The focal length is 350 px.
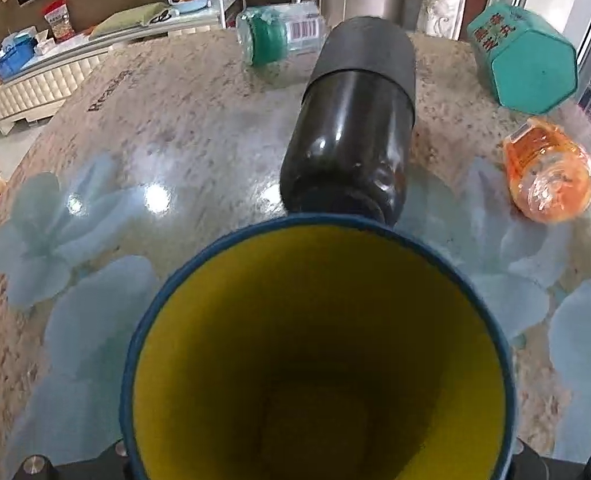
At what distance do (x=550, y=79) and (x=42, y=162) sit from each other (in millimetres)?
510

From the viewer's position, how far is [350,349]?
119mm

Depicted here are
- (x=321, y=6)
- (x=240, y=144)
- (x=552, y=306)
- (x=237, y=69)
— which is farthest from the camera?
(x=321, y=6)

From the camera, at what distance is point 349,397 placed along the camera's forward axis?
148 millimetres

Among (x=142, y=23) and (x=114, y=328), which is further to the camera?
(x=142, y=23)

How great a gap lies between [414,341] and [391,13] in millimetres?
1506

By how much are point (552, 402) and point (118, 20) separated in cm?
198.1

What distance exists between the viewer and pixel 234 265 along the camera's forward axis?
7.6 cm

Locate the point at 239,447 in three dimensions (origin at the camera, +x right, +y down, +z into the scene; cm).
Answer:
(-2.1, 7.3, 10.9)

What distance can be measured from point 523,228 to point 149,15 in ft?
5.86

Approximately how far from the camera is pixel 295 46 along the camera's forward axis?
0.31 m

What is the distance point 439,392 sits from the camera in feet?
0.26

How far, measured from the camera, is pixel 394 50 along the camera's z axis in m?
0.21

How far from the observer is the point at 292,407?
14.9 centimetres

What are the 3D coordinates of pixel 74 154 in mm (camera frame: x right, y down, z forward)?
(-212, -88, 283)

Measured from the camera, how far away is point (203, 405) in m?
0.09

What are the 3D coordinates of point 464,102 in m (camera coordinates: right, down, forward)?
(0.160, -0.140, 0.298)

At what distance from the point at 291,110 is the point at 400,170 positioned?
0.485 ft

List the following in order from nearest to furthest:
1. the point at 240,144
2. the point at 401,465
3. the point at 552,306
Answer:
the point at 401,465 → the point at 552,306 → the point at 240,144

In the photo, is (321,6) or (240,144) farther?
(321,6)

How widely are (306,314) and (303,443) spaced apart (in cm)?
7.8

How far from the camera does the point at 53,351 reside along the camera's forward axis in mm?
177

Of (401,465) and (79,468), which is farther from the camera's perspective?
(401,465)
